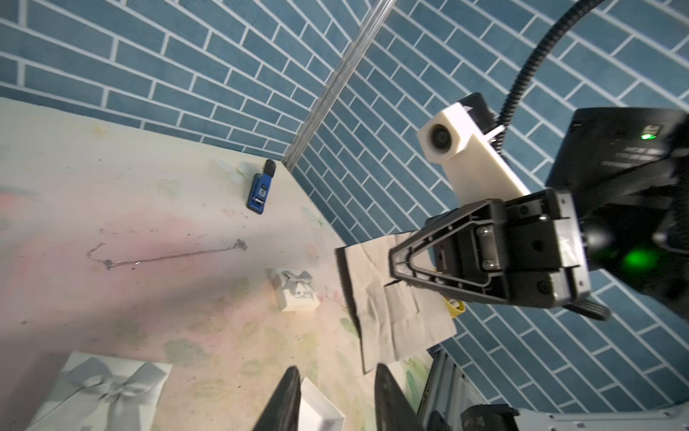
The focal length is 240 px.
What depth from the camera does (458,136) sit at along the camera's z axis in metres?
0.16

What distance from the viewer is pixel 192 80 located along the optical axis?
49.1 cm

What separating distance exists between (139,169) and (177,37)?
23.1 centimetres

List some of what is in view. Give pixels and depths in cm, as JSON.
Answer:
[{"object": "blue stapler", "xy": [261, 190], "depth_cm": 52.7}]

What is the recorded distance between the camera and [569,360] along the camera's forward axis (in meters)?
0.52

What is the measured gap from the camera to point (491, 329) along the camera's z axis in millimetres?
585

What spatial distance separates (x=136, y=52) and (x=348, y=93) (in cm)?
49.5

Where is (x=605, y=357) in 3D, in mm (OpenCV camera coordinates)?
(545, 237, 487)

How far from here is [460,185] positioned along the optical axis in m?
0.18

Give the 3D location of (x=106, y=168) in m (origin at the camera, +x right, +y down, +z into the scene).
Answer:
(-0.346, -0.089, 0.363)

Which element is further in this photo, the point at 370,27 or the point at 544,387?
the point at 370,27

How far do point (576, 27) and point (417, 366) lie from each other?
711 mm

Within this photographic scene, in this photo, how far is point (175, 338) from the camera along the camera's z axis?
10.88 inches

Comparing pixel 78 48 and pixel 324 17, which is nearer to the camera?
pixel 78 48

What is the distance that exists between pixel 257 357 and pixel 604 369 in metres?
0.68

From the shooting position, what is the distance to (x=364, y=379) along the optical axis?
414 millimetres

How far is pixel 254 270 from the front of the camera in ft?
1.36

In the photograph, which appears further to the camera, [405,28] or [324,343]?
[405,28]
